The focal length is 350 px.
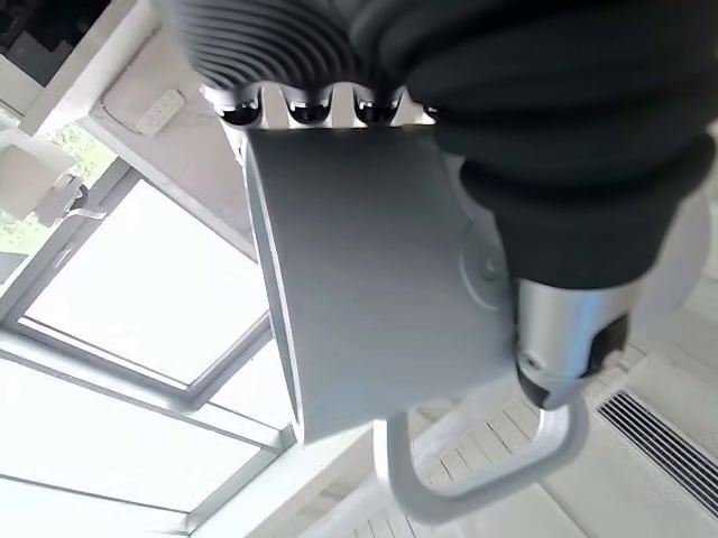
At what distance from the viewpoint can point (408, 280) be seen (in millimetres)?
78

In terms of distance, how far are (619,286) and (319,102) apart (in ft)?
0.299

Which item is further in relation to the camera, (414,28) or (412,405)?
(412,405)

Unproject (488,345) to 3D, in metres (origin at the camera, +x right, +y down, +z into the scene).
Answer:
(0.030, 0.014, 0.086)

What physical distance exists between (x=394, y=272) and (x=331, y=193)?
0.023 metres

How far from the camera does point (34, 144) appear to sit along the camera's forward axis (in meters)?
1.018

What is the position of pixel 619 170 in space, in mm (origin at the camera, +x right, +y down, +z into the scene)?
(36, -17, 51)

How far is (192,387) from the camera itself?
2248 millimetres

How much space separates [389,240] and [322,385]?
0.116 ft

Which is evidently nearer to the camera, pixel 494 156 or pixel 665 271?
pixel 494 156

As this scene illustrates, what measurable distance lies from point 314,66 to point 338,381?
2.76 inches

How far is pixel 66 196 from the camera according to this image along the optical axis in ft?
3.395

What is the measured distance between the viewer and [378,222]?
0.258 feet

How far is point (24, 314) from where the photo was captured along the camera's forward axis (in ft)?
5.515

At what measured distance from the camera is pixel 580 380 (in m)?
0.083

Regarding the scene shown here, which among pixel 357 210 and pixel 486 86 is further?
pixel 357 210

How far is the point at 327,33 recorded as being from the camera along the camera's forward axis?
68 mm

